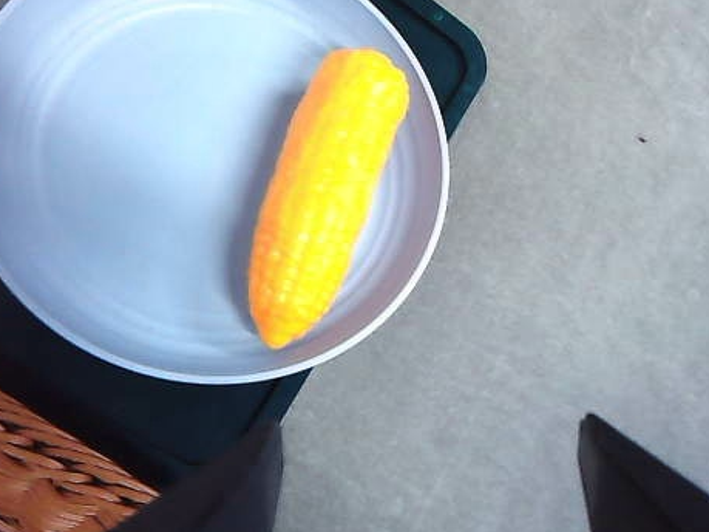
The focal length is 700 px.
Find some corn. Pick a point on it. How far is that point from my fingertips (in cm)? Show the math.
Where the fingertips would meet: pixel (438, 437), depth ~ 12.3 cm
Corn: pixel (326, 189), depth ~ 29.6 cm
Forward = object depth - fingertip depth = 29.6 - 12.3 = 17.3 cm
Right of the fingertips ~ -4.6 cm
Down from the fingertips ~ -6.3 cm
Total distance = sqrt(forward**2 + right**2 + down**2) = sqrt(17.3**2 + (-4.6)**2 + (-6.3)**2) = 19.0 cm
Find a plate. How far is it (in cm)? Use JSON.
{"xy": [115, 129], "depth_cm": 31.8}
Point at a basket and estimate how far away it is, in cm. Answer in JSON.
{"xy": [3, 500], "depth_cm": 25.7}
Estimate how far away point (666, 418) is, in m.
0.38
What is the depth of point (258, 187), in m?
0.33
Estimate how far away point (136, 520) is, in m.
0.09
